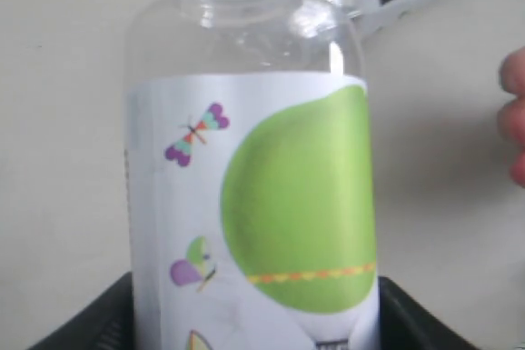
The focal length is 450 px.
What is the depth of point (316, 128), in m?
0.095
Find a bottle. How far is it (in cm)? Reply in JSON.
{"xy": [248, 147], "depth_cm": 9.3}
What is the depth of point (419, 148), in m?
0.297
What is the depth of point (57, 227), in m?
0.255
